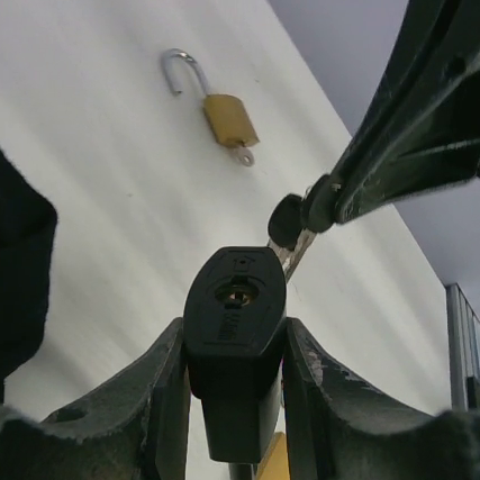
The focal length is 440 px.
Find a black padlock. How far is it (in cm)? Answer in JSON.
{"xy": [233, 324], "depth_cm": 11.7}
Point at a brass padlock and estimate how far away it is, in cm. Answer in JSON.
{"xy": [226, 111], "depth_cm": 34.7}
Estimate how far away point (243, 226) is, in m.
0.335
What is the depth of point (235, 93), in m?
0.403
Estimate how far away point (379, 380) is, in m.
0.424
